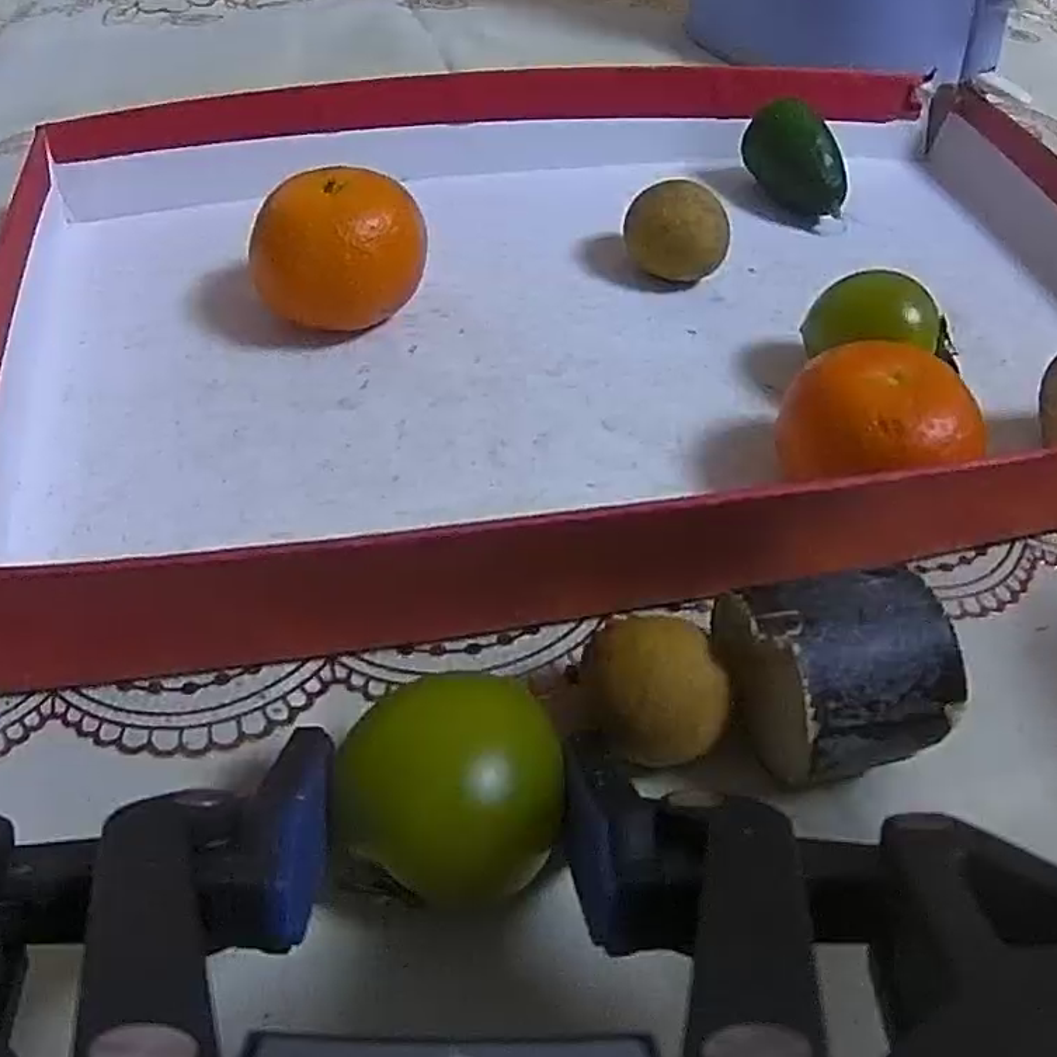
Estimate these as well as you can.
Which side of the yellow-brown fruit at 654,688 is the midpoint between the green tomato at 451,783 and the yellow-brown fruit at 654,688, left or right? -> Left
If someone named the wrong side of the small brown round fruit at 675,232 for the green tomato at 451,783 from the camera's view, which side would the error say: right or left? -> Right
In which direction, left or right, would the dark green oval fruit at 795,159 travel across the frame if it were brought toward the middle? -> Left
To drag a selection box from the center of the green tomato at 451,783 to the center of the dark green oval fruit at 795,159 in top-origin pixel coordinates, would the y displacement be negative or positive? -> Negative
